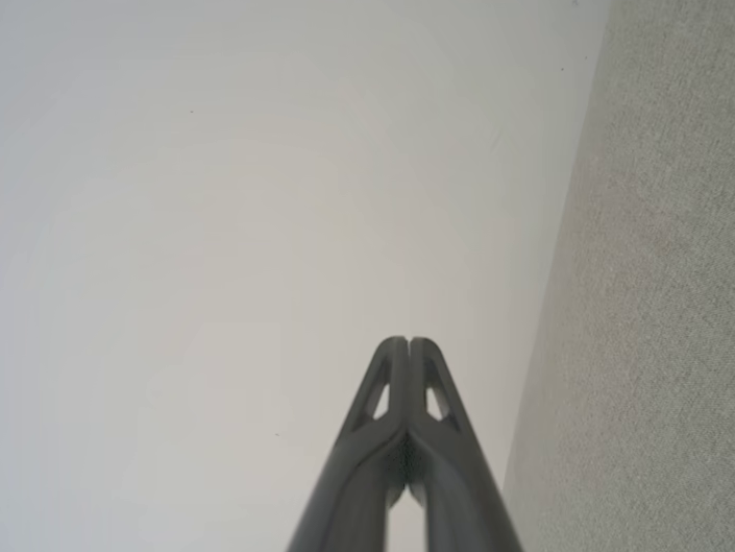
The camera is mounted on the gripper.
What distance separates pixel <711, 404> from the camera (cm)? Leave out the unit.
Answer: 18.6
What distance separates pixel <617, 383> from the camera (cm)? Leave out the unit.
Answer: 26.8
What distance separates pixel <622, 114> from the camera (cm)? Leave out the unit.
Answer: 27.0
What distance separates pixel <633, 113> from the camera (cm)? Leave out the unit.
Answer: 25.6
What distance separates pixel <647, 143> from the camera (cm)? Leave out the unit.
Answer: 23.9
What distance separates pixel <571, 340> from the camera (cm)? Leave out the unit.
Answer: 34.7
